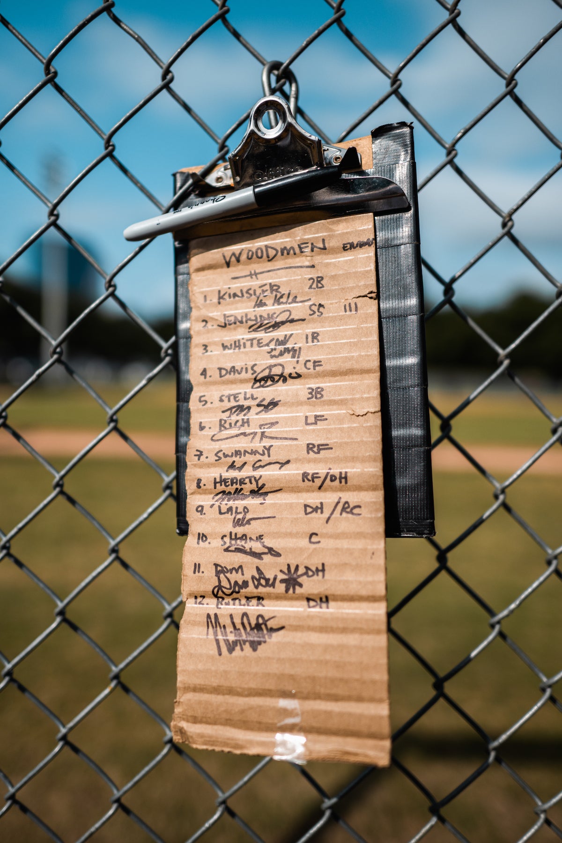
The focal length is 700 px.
how far away is the sharpie marker from the camera in this shot
[a] 25.8 centimetres
[b] 39.6 centimetres

[b]

How far is the white tape piece located at (288, 738) from me, looking through this camera?
[a] 26.0 centimetres
[b] 38.5 centimetres

[b]

From where this photo was taken, how far away is the cardboard lineup card?
[a] 344.1 centimetres
[b] 81.7 centimetres
[c] 167.7 centimetres
[d] 39.8 centimetres

[d]

